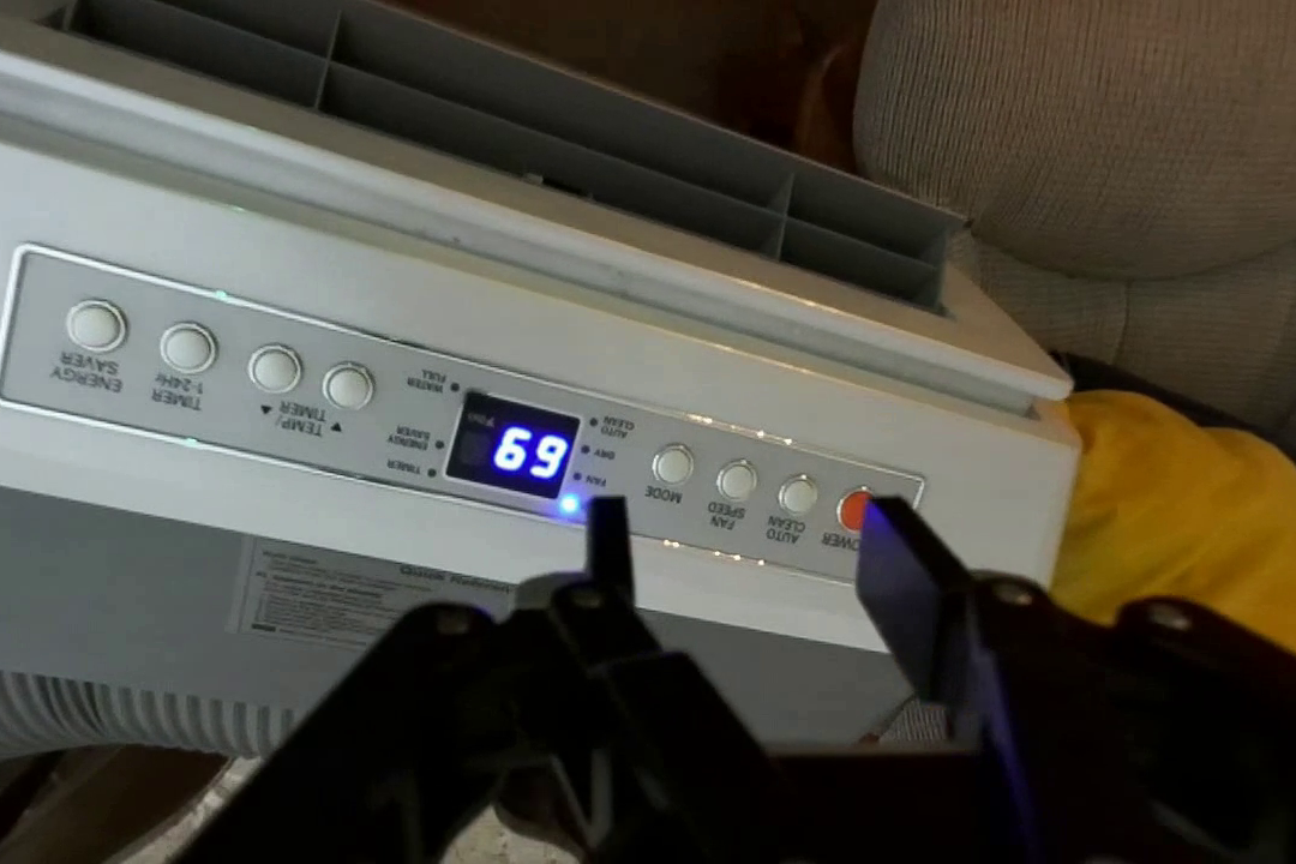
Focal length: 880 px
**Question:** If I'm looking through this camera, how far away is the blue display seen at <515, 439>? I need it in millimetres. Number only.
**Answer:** 300

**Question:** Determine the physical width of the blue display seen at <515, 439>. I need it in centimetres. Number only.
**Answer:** 4.0

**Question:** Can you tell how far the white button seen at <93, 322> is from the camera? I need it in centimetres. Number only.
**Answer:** 26.1

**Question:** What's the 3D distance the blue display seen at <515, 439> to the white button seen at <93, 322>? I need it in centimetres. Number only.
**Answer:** 13.2

